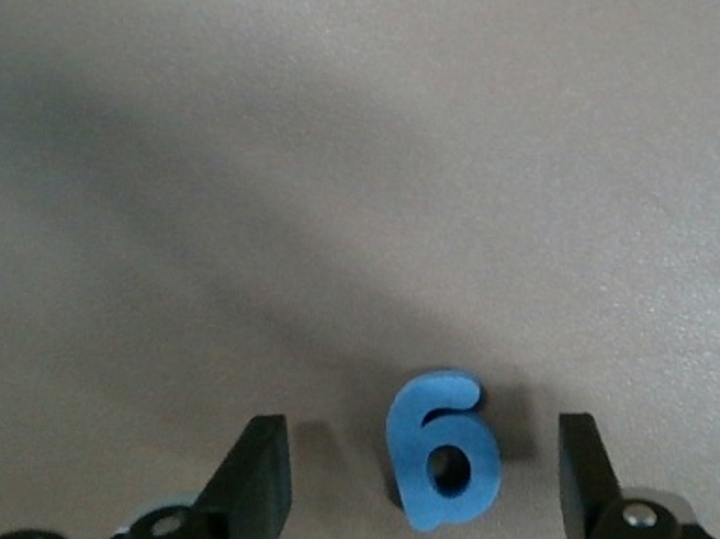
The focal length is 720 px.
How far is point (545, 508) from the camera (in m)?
0.17
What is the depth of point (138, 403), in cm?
17.1
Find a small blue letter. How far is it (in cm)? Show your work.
Position in the image: (443, 448)
Edges: (425, 376), (461, 521)
Apparent size = √((461 − 425)² + (521 − 376)²) = 149 px
True size ≈ 3.3 cm
Depth = focal length × true size / apparent size = 720 × 3.3 / 149 = 15.9 cm
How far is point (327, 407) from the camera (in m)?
0.17
